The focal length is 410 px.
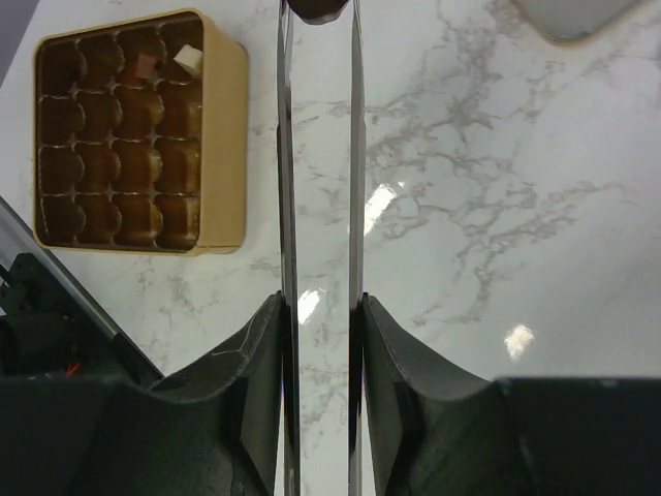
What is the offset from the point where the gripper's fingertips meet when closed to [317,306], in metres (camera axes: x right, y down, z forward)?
(-0.007, 0.025, 0.174)

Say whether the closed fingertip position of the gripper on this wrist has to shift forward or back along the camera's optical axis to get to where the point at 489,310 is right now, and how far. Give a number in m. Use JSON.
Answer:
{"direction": "forward", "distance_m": 0.130}

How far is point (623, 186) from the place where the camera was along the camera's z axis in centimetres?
25.1

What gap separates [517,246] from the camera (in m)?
0.27

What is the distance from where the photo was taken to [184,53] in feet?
1.02

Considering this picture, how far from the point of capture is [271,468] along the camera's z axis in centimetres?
9.3

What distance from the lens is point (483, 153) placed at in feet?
0.91

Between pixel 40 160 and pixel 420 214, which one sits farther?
pixel 40 160

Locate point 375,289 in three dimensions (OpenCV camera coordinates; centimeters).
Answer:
(3.5, 3.1, 30.7)

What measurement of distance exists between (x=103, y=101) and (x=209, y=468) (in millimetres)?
370

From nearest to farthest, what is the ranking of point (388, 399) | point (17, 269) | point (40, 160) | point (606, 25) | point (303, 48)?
1. point (388, 399)
2. point (606, 25)
3. point (303, 48)
4. point (40, 160)
5. point (17, 269)

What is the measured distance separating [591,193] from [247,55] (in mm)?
282

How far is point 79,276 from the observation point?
41.1 cm

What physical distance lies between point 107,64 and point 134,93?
0.189ft

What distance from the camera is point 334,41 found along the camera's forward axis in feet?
1.03

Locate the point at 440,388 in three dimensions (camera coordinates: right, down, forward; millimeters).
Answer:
(19, 24, 68)

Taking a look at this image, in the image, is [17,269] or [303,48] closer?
[303,48]

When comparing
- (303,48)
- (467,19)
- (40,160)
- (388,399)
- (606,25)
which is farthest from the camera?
(40,160)

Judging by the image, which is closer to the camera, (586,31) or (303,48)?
(586,31)

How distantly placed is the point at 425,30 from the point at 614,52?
4.77 inches

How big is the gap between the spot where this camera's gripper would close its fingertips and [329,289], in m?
0.17

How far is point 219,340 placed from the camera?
13.98 inches

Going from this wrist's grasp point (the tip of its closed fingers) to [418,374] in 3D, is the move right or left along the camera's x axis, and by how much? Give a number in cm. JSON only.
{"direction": "right", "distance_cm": 1.9}

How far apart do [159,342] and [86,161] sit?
17.4cm

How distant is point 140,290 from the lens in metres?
0.38

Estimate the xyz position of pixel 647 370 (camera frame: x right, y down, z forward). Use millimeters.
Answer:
(198, 76, 249)

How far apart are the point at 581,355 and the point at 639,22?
0.692 feet
